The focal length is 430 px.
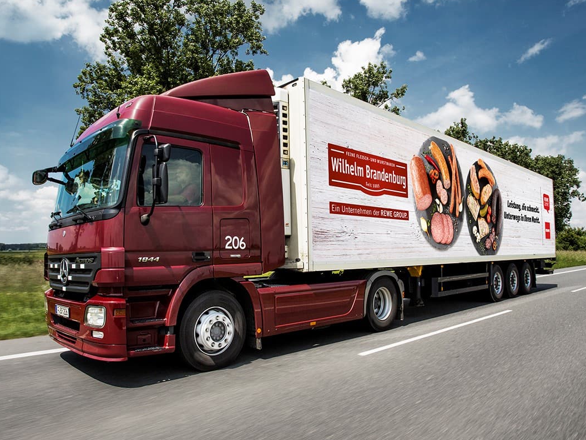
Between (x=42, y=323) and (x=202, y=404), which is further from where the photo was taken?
(x=42, y=323)

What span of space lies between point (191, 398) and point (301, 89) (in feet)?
12.9

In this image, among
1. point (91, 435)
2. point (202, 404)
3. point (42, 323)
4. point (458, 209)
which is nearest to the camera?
point (91, 435)

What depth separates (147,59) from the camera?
1916 cm

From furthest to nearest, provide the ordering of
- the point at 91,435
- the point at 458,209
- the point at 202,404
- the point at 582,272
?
the point at 582,272 → the point at 458,209 → the point at 202,404 → the point at 91,435

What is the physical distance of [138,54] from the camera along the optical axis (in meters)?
18.6

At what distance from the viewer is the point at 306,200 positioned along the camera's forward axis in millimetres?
5555

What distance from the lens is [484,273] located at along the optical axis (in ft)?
34.3

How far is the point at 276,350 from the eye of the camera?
18.1 feet

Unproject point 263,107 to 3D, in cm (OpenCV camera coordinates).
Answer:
(-39, -146, 549)

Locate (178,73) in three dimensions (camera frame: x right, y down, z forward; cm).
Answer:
(-538, -688, 1946)

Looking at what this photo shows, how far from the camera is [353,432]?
305 cm

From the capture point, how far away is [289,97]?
18.8 feet

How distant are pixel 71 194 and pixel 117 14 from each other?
17554mm

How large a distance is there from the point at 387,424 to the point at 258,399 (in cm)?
109

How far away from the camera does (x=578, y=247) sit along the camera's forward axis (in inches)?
2255

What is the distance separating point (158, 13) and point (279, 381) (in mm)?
19391

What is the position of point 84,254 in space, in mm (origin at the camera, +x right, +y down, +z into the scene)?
(-2074, 343, 4078)

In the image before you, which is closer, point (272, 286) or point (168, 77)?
point (272, 286)

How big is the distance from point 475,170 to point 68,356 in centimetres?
903

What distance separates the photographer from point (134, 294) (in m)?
4.00

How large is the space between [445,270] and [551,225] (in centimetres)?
786

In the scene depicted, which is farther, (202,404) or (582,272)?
(582,272)
